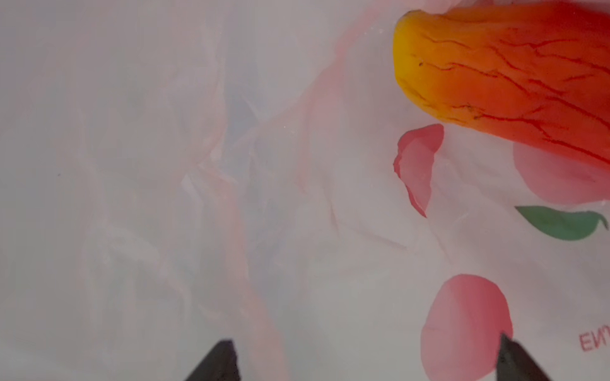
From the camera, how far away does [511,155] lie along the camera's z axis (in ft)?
0.576

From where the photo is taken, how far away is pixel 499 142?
0.177 meters

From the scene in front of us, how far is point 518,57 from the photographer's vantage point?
0.131 m

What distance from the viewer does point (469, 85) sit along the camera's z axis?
0.147 meters

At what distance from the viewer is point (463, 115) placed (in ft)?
0.510

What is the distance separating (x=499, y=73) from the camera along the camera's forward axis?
0.136 m

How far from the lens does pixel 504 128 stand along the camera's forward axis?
143 mm
